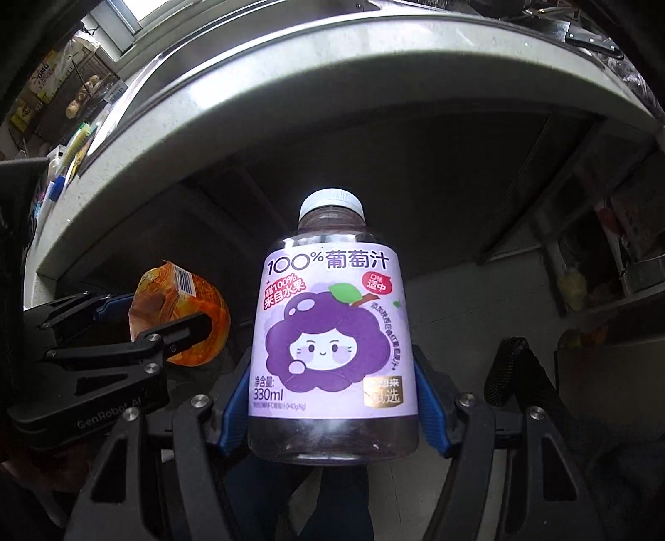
Point x=487, y=326 appears at a camera distance of 72.6cm.
In the comparison between point x=405, y=241 and point x=360, y=348, the closer to the camera is point x=360, y=348.
From the viewpoint of this photo, point x=385, y=207 is 32.0cm away.
The estimated depth of point x=157, y=166 from the camera is 12.8cm.
Point x=417, y=142 is at a depth of 19.8cm.
